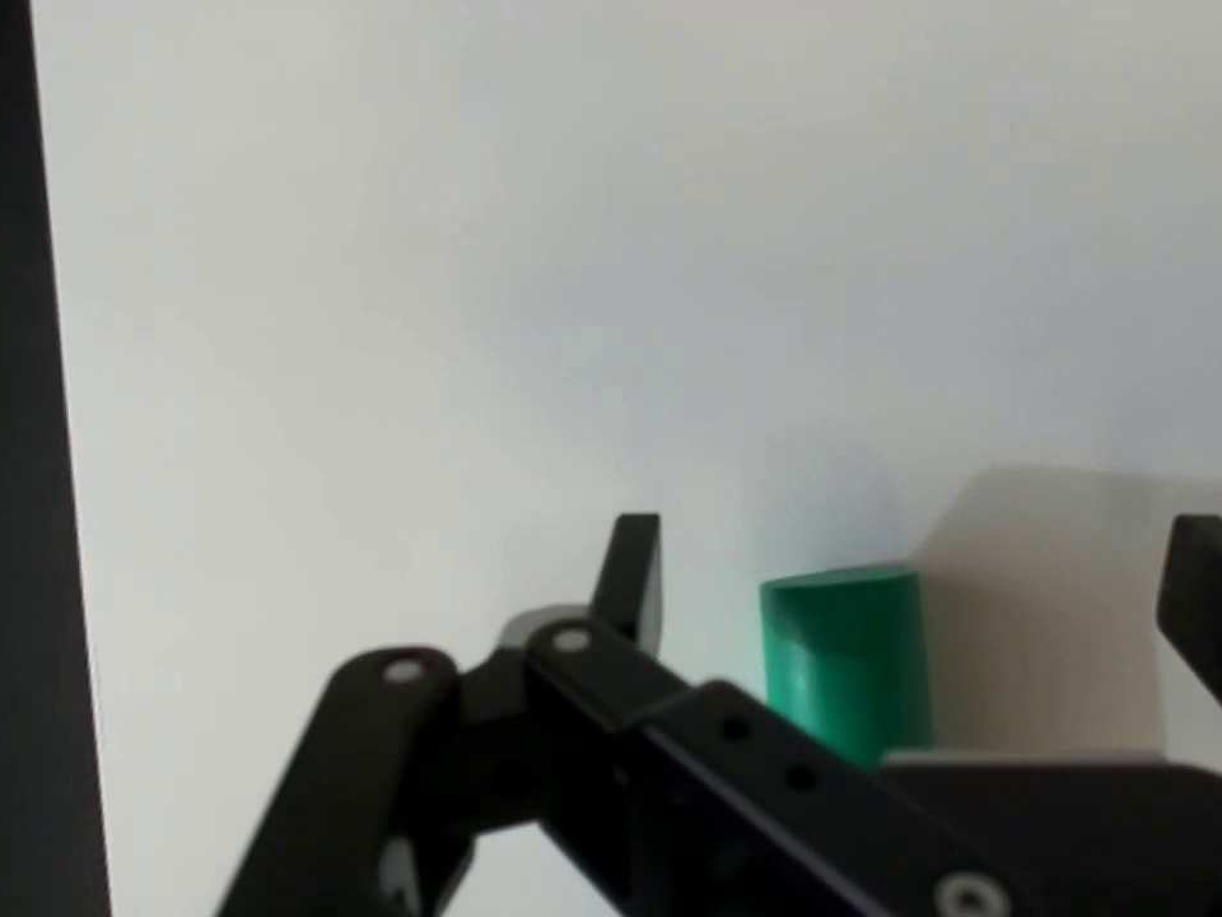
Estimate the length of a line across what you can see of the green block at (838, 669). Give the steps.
Actual span ≈ 2.7 cm
Edge pixels: (767, 676), (925, 661)
Span in the image = √((925 − 767)² + (676 − 661)²) = 159 px
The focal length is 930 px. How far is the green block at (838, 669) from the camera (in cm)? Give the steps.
Depth = focal length × actual span / span in the image = 930 × 2.7 / 159 = 15.8 cm
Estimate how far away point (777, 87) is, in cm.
18.7
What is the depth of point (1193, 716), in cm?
17.8
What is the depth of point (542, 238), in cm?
19.0
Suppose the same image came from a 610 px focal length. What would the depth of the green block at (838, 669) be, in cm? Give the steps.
Depth = focal length × actual span / span in the image = 610 × 2.7 / 159 = 10.4 cm
